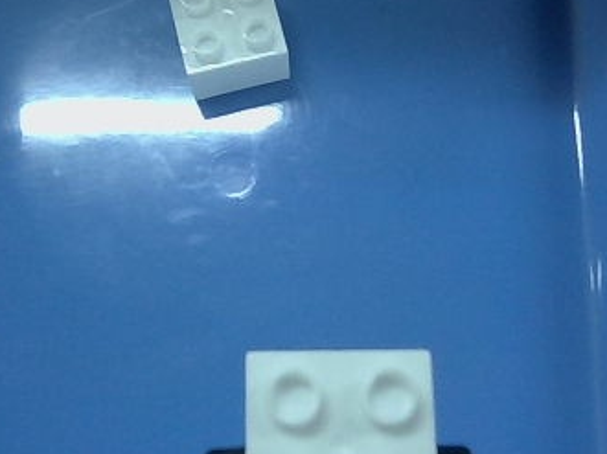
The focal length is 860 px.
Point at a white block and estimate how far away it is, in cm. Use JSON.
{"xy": [341, 445], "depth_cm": 13.9}
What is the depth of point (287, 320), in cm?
25.5
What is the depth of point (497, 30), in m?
0.28
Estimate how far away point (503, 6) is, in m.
0.28
